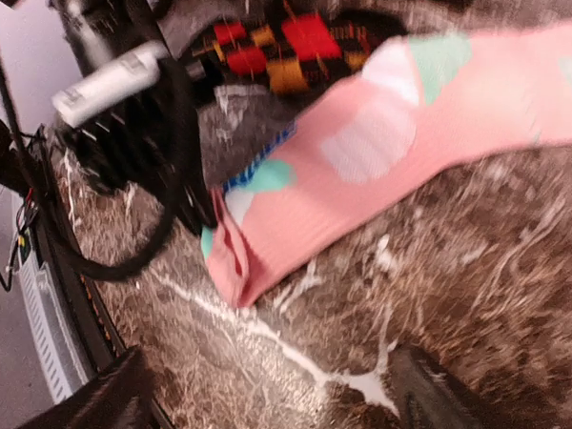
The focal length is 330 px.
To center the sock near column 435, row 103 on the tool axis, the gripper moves 0.094 m to the right and 0.067 m up.
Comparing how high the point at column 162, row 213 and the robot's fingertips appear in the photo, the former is higher.
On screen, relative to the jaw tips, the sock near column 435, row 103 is higher.
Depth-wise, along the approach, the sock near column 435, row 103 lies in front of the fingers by 0.116 m.
